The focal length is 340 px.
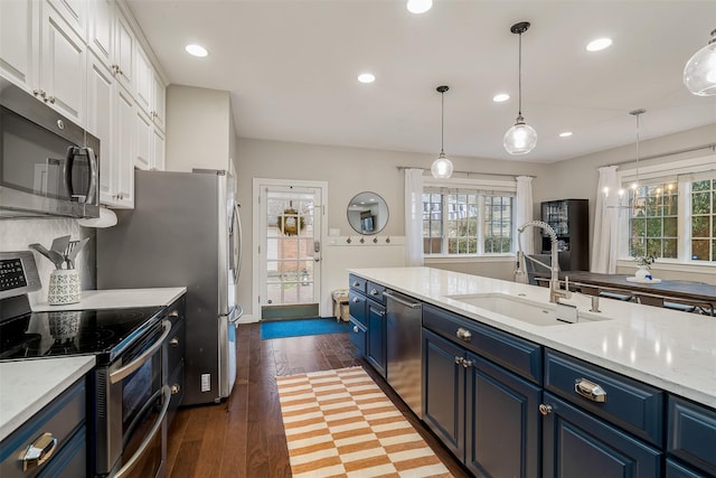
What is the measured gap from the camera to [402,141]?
506cm

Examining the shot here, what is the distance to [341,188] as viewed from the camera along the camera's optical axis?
17.3 ft

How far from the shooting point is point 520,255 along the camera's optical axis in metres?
2.03

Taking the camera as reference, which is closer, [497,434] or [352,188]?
[497,434]

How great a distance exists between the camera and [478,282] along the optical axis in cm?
258

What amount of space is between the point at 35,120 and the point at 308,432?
2.04 m

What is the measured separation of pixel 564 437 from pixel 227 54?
312cm

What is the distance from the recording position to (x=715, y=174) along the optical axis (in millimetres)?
4215

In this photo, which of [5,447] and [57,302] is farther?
[57,302]

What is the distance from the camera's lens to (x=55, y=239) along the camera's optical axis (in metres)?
1.82

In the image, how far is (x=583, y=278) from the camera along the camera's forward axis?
3.89 m

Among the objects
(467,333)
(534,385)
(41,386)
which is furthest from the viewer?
(467,333)

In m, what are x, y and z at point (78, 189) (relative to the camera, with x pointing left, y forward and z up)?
(1.11, 1.33, 0.20)

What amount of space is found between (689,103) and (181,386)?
17.9 ft

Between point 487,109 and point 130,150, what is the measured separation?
3437 millimetres

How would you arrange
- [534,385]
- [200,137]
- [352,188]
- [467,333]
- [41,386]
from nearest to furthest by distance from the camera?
[41,386]
[534,385]
[467,333]
[200,137]
[352,188]

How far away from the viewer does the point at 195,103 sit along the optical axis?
3199 millimetres

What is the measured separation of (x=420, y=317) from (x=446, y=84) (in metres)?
2.25

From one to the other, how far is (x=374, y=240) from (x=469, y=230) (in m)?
1.93

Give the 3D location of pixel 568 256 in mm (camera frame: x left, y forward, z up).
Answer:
(-3533, 5629, -300)

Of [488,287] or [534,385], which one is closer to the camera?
[534,385]

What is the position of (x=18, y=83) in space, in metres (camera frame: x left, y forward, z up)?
(1.21, 1.20, 0.56)

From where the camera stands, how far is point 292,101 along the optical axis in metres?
3.56
